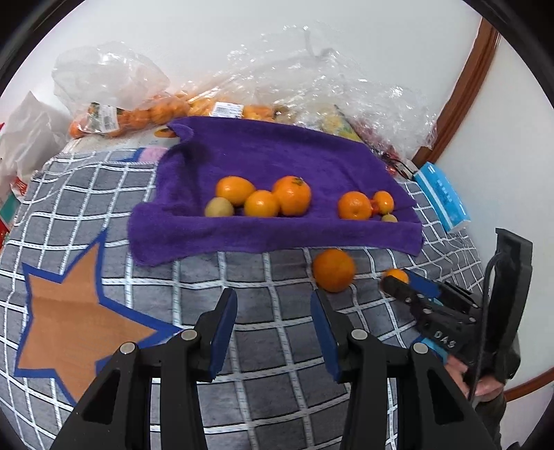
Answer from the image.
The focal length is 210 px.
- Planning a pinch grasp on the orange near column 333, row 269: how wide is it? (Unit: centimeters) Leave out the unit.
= 4.0
